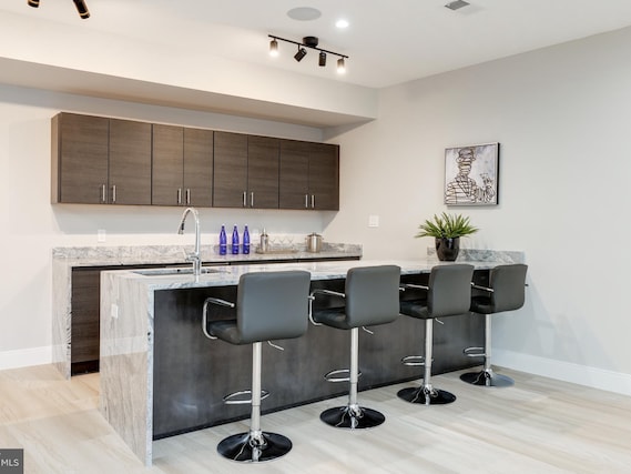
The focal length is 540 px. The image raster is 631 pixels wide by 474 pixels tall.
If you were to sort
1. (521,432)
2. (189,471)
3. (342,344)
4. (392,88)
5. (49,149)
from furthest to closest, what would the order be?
(392,88) > (49,149) > (342,344) > (521,432) > (189,471)

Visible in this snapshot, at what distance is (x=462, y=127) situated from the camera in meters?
5.01

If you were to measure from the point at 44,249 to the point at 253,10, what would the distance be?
8.89ft

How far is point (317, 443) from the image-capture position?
3033 mm

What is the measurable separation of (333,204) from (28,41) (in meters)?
3.49

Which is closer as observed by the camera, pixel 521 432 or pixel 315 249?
pixel 521 432

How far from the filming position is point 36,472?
2577mm

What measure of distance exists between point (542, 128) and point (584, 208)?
748mm

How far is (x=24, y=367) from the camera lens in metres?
4.46

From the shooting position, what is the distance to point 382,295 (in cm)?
331

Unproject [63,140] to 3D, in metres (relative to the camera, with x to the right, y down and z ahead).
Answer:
(-2.06, -0.79, 4.37)

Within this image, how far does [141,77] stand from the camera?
14.0ft

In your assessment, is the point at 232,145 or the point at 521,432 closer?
the point at 521,432

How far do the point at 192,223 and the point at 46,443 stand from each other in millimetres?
2872

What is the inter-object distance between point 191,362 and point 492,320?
2854 millimetres

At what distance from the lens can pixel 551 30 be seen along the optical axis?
406 centimetres

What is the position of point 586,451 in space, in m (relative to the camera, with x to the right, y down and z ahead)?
(1.48, 1.17, 3.00)

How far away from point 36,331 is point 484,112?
437cm

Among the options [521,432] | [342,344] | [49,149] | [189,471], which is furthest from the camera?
[49,149]

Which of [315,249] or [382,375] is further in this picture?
[315,249]

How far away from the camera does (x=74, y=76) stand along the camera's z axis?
4129 mm

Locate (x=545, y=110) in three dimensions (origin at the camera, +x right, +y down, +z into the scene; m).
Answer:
(1.88, -1.03, 4.46)

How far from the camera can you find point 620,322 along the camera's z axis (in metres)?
4.05
